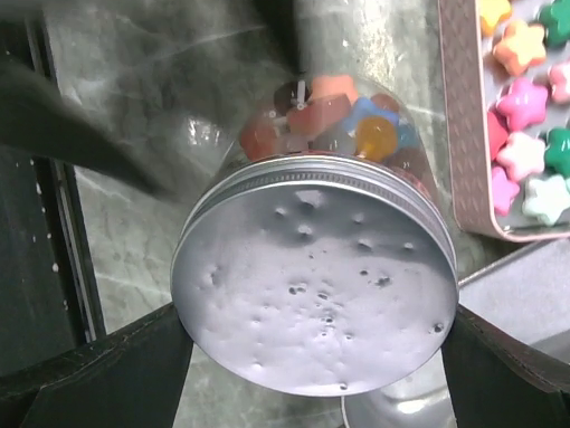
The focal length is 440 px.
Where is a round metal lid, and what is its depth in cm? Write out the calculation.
Pixel: (315, 285)
Edge pixels: (172, 276), (455, 276)
Size in the image = 455 - 172 = 283 px
True size ~ 7.7 cm
Depth = focal length * true size / size in the image = 440 * 7.7 / 283 = 12.0 cm
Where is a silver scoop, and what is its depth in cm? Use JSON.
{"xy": [541, 294], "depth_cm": 21.7}
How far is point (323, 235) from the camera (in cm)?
11.0
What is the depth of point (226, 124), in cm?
22.2
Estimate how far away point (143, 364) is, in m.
0.109
